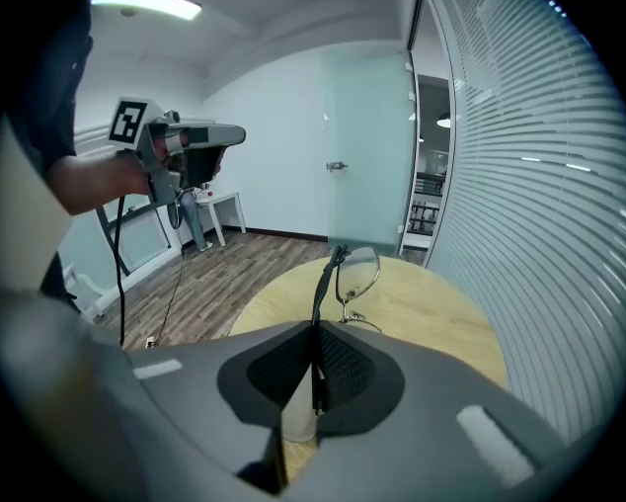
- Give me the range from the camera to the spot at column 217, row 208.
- About 2.58 m from the camera.
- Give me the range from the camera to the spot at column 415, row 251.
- About 1.85 m from the camera.
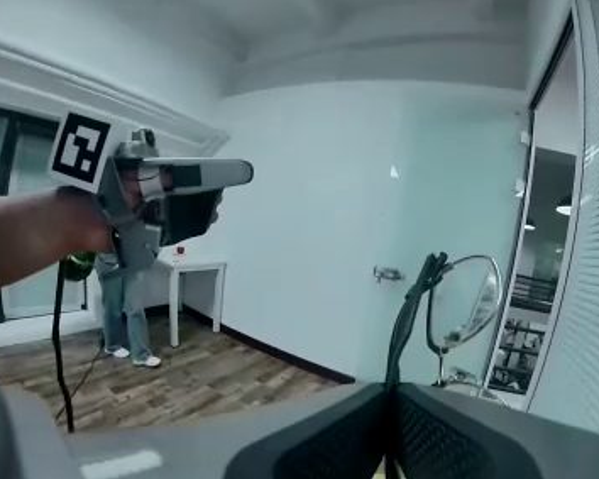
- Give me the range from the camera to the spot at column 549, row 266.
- About 1.40 m from the camera.
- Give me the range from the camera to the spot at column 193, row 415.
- About 1.46 m from the camera.
